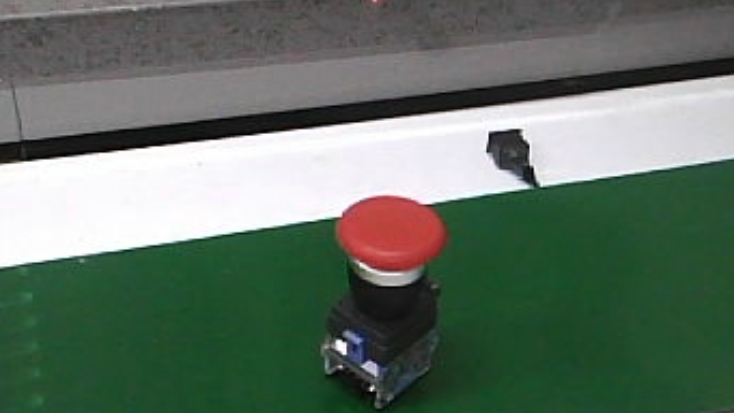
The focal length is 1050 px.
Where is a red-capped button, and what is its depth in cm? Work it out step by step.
Location: (390, 233)
Endpoints: (336, 233), (446, 233)
Apparent size = 446 - 336 = 110 px
True size ≈ 3.7 cm
Distance = focal length · true size / apparent size = 1050 · 3.7 / 110 = 35.3 cm
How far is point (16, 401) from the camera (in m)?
0.404
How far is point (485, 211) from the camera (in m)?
0.495
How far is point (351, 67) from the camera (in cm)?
65.9
